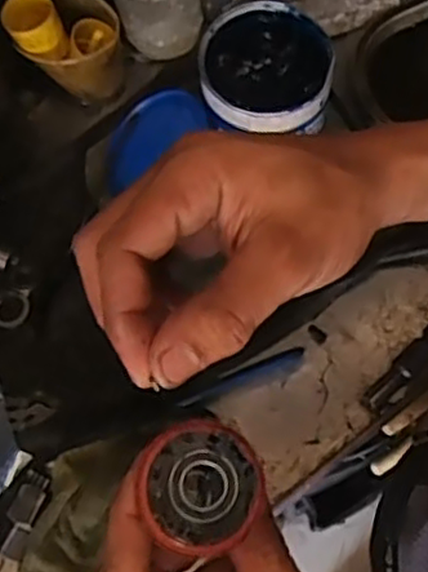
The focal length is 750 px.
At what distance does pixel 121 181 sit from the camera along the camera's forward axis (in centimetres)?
61.0

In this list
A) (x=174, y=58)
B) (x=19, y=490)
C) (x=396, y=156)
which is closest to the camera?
(x=396, y=156)

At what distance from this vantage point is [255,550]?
0.29 meters

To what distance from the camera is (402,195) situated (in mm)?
302

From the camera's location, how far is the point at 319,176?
28.1 cm

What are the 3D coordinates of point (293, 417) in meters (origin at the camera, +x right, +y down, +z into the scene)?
(0.058, 0.095, 0.544)

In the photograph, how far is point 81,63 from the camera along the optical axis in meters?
0.57

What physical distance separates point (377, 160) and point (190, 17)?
1.283 feet

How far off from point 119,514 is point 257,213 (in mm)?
122

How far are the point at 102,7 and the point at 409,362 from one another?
0.36 meters

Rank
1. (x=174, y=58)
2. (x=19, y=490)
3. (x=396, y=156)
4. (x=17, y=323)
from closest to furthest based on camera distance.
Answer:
(x=396, y=156) < (x=19, y=490) < (x=17, y=323) < (x=174, y=58)

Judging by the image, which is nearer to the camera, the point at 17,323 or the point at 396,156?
the point at 396,156

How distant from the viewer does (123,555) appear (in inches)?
10.93

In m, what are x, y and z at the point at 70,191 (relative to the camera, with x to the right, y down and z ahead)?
(-0.118, -0.078, 0.620)

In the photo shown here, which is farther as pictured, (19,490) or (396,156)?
(19,490)

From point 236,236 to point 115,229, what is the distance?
1.77 inches

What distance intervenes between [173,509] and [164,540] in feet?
0.04

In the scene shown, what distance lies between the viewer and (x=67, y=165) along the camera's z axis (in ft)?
2.07

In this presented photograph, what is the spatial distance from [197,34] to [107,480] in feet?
1.25

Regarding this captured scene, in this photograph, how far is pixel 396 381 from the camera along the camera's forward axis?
0.53m

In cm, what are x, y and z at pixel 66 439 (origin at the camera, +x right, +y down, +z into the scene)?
(-10.2, 10.6, 53.4)

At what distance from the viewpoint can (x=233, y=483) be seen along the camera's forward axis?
0.28 metres

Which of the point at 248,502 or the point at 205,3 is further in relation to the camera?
the point at 205,3
